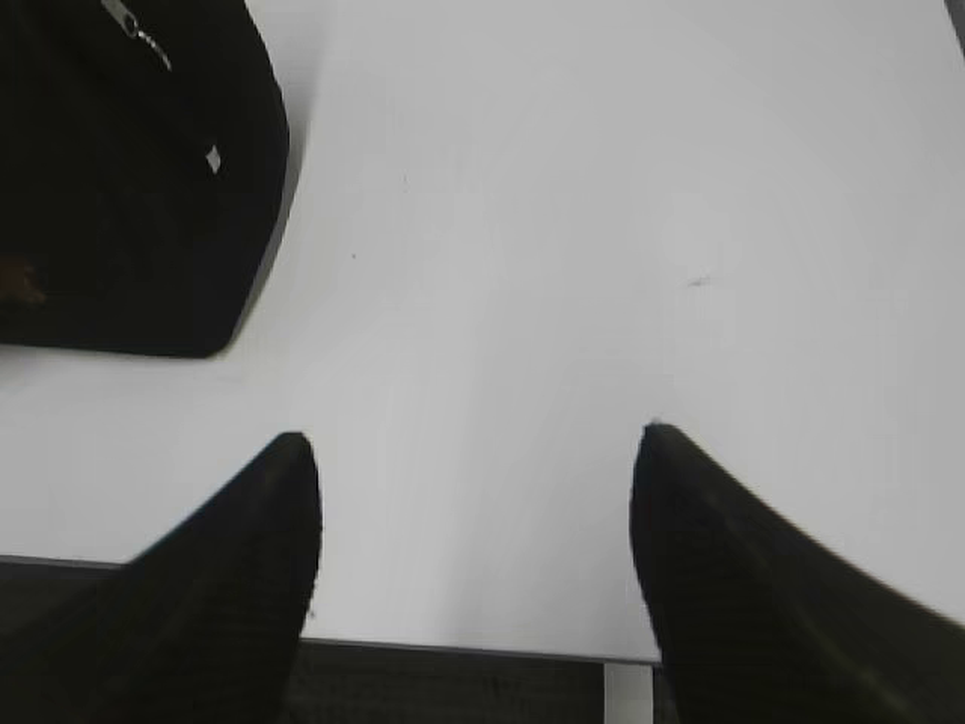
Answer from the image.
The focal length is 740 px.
Alignment to the bag seen at (145, 127), two components please: lateral and vertical. Report lengths in mm. Leave out the unit. Count right and down as positive.
Answer: -134, -24
Left or right: where is the zipper seen at (145, 38) relative to the jaws?
Answer: left
Would the zipper seen at (145, 38) remain out ahead of the end effector after it moves 520 mm forward?
Answer: No.
Range to the bag seen at (145, 127), in mm? Leave out the unit.
Answer: 309
To aim straight at the zipper seen at (145, 38), how far up or down in the end effector's frame should the gripper travel, in mm? Leave out the unit. Count down as positive.
Answer: -58
